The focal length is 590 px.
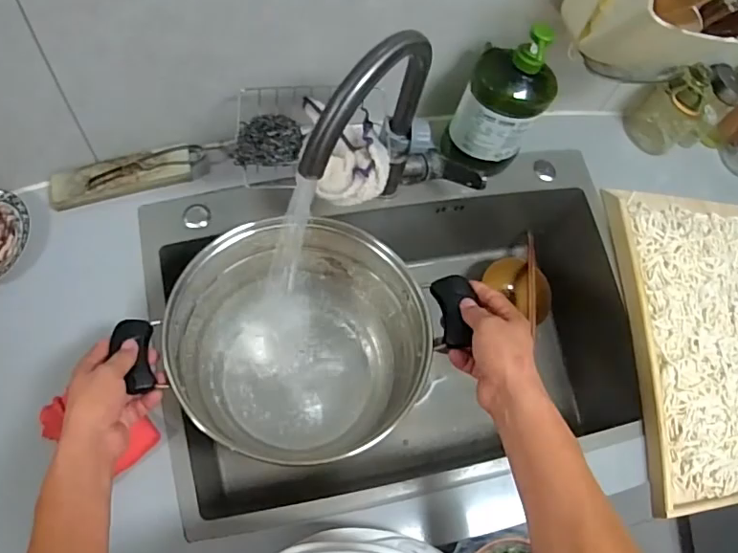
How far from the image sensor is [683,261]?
0.821 metres

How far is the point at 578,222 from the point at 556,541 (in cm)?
55.1

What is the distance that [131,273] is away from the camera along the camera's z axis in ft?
2.374

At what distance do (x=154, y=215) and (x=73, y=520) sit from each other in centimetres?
45.7

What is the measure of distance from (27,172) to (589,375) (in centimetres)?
87.7

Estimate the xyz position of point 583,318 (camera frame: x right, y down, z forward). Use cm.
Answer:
(33.9, 5.7, 88.4)

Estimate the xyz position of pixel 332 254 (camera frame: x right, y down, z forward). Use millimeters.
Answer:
(-43, -26, 710)

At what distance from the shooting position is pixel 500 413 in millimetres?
515

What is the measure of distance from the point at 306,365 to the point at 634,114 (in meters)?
0.691

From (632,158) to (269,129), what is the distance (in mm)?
763

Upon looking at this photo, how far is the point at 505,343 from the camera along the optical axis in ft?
1.731

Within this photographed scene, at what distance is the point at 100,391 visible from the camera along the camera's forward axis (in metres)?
0.475

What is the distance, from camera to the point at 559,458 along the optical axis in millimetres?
464

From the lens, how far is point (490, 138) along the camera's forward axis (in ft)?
2.430

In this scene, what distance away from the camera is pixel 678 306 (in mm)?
791

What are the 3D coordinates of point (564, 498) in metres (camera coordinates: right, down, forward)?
(0.166, 0.178, 0.445)

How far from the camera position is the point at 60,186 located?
28.51 inches

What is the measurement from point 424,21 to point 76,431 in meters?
0.584
